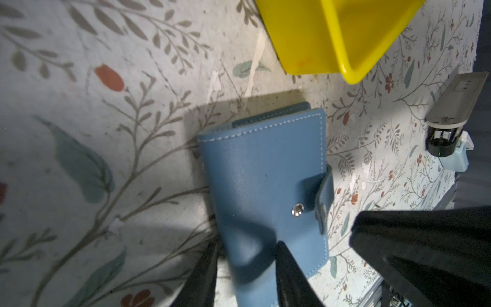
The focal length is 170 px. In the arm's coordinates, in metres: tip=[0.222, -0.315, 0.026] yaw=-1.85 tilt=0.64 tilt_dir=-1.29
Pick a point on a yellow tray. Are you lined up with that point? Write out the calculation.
Yellow tray: at (328, 35)
Going straight down, the gripper lands at: (244, 251)
Offset right in the image ≈ 0.017 m
Offset up in the image ≈ 0.095 m
Image right, in the arm's axes = (cos(yaw), sin(yaw)) = (cos(-1.85), sin(-1.85)) = (-0.276, -0.961)
Image up, in the arm's axes = (-sin(yaw), cos(yaw)) = (0.961, -0.276)
Move = offset right × image right + offset up × image up = 0.017 × (-0.276, -0.961) + 0.095 × (0.961, -0.276) = (0.087, -0.043) m
Target = tip + move = (0.222, -0.315) + (0.087, -0.043) = (0.309, -0.358) m
Length of the move = √(0.087² + (-0.043)²) = 0.097 m
Lined up (within 0.02 m)? 0.097 ≥ 0.02, so no
